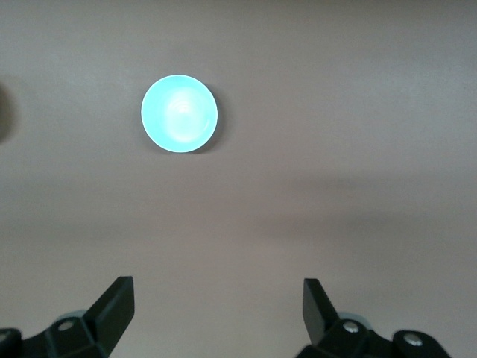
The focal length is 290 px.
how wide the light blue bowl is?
Around 12.2 cm, I'd say.
